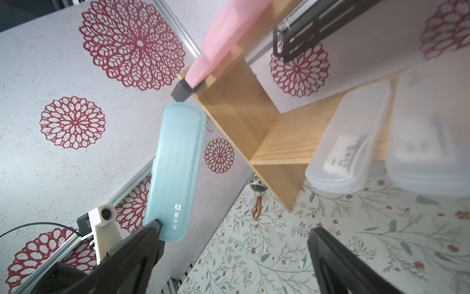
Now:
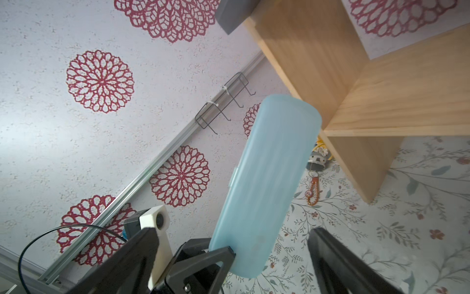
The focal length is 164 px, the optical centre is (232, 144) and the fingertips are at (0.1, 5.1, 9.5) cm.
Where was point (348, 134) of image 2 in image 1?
[262, 163]
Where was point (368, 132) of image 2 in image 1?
[270, 162]
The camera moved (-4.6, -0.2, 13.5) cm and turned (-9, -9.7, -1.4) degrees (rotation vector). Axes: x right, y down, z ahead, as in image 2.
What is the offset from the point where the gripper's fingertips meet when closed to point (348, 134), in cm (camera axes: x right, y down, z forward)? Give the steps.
Same point in image 1: (262, 163)
Lens distortion: small
With the camera's turn undone = (262, 163) rotated by (9, 9.7, 1.4) degrees = (291, 138)
Disparity in x = 291 - 348 = -57 px
Pixels from centre = 291 - 232 = 59 px
Depth = (focal length · move right - pixels from centre · move ahead) / disparity = (164 · (-4.6) - 59 · 13.5) / (-57) = (-754.4 - 796.5) / (-57) = -1550.9 / (-57) = 27.2 cm
Right of the camera ≈ 19.1 cm
Down from the camera ≈ -1.5 cm
From the fingertips = (right, down, depth) - fingertips = (19.1, -1.5, 27.2) - (0.1, 5.1, 9.5) = (19.0, -6.6, 17.7) cm
Between the fingers? no
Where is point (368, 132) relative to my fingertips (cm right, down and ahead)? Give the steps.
Same point in image 1: (270, 162)
Lens distortion: small
With the camera's turn undone = (270, 162) rotated by (9, 9.7, 1.4) degrees = (300, 138)
Disparity in x = 300 - 368 = -68 px
Pixels from centre = 300 - 232 = 68 px
Depth = (focal length · move right - pixels from centre · move ahead) / disparity = (164 · (-4.6) - 68 · 13.5) / (-68) = (-754.4 - 918) / (-68) = -1672.4 / (-68) = 24.6 cm
Right of the camera ≈ 20.4 cm
Down from the camera ≈ -1.6 cm
From the fingertips = (right, down, depth) - fingertips = (20.4, -1.6, 24.6) - (0.1, 5.1, 9.5) = (20.3, -6.7, 15.1) cm
Between the fingers? no
